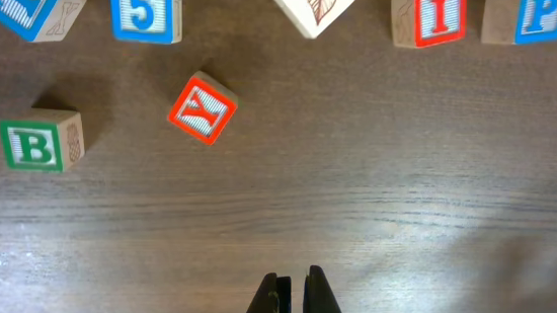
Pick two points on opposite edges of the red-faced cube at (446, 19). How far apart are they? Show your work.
Actual size ≈ 2.9 cm
Opposite edges: (415, 19), (465, 19)
Apparent size = 465 - 415 = 50 px
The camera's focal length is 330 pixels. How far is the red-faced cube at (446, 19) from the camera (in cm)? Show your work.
Depth = focal length * actual size / apparent size = 330 * 2.9 / 50 = 19.1 cm
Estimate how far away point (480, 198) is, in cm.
27.3
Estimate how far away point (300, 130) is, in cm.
23.2
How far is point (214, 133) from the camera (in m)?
0.195
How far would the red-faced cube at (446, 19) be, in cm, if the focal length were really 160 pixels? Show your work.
Depth = focal length * actual size / apparent size = 160 * 2.9 / 50 = 9.3 cm
